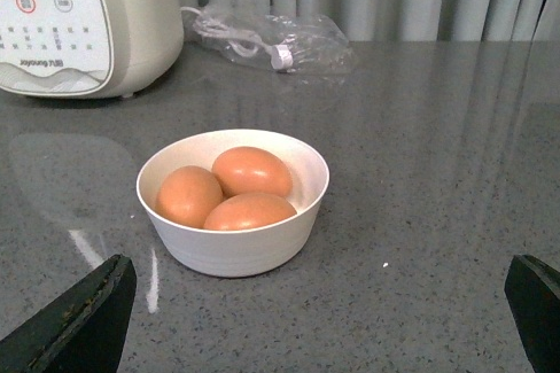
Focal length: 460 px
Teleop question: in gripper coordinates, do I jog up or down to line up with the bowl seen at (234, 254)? Down
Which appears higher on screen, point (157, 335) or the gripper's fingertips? The gripper's fingertips
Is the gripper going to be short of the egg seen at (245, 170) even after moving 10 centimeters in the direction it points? Yes
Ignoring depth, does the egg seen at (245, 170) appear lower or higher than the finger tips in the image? Higher
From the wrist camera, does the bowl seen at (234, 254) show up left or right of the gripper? Left
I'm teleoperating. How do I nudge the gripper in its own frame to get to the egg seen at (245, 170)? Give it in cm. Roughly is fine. Left by 3 centimeters, then down by 9 centimeters, then forward by 19 centimeters
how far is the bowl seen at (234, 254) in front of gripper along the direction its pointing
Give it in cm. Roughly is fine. About 12 centimeters
